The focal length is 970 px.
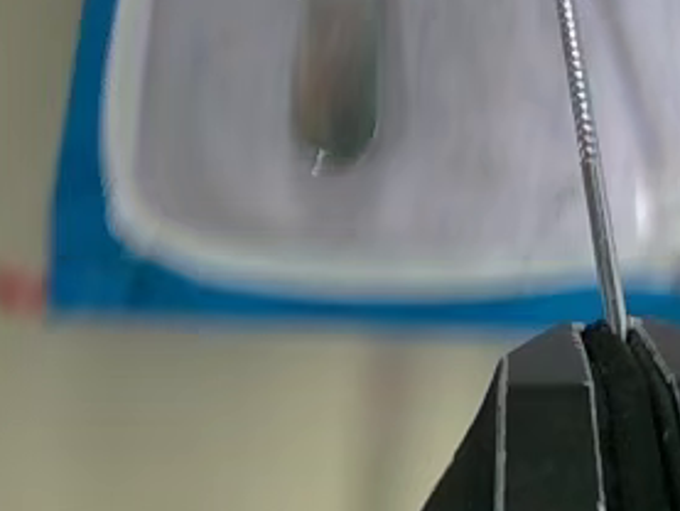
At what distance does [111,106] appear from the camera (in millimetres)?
151

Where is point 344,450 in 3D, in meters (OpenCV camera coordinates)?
(0.001, 0.028, 0.137)

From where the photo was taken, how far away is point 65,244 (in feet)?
0.476

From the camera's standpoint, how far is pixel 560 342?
3.18 inches

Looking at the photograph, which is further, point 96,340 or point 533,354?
point 96,340

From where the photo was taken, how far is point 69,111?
0.153 meters

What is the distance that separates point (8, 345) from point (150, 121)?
0.038 m

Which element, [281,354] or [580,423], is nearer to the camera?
[580,423]

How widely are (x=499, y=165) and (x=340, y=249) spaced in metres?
0.028

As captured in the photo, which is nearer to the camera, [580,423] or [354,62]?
[580,423]

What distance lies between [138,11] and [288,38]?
2.3 centimetres

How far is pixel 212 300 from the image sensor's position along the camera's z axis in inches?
5.63

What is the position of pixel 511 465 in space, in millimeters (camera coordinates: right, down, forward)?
(12, 14, 65)

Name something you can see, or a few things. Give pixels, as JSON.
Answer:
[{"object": "thin silver probe", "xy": [575, 72]}]

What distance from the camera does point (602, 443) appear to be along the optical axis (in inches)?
2.66

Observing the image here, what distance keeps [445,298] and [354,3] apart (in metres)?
0.048

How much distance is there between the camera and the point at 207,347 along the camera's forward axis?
14.1 cm

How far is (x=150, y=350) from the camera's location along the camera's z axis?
0.141m
